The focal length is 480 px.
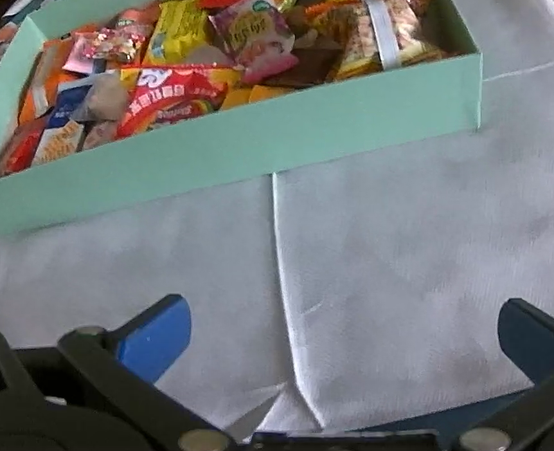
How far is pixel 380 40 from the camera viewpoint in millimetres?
242

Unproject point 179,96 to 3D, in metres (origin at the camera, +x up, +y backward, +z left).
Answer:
(0.084, -0.304, 0.066)

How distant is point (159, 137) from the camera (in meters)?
0.26

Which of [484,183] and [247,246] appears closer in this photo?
[484,183]

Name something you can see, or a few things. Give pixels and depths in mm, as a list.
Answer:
- snacks (222, 58): 323 mm
- white cloth (517, 213): 226 mm
- box (228, 155): 272 mm

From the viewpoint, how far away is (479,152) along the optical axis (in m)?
0.25

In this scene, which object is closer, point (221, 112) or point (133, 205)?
point (221, 112)

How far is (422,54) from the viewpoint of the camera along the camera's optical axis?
0.795 feet

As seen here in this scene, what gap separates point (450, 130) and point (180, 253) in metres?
0.17

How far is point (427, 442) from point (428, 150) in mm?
229

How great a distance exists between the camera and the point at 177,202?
0.975ft

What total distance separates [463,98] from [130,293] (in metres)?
0.22

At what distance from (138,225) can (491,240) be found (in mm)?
210

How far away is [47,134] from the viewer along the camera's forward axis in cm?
34.7

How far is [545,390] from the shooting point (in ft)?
0.21

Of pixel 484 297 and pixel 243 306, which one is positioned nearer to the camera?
pixel 484 297

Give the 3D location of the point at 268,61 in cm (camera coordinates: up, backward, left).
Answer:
(10.9, -30.8, 0.7)

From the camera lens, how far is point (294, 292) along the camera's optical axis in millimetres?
244
